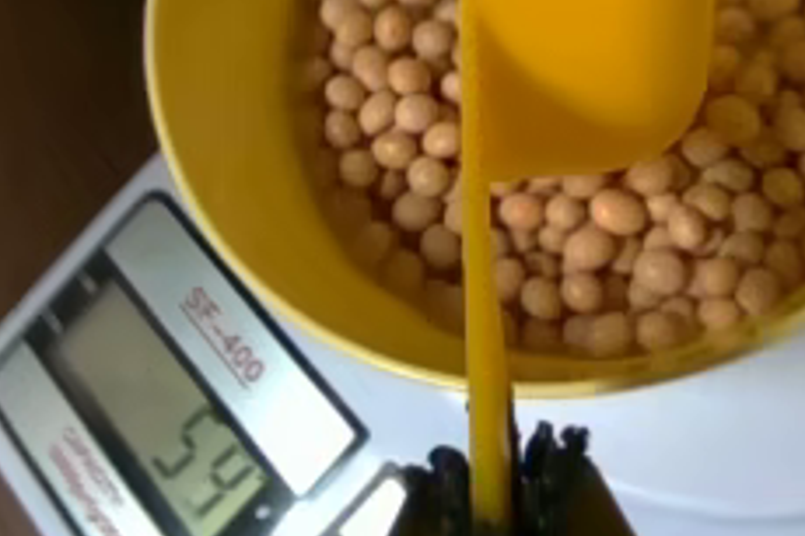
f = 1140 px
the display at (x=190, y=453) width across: 18 millimeters
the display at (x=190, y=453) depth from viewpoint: 206 millimeters
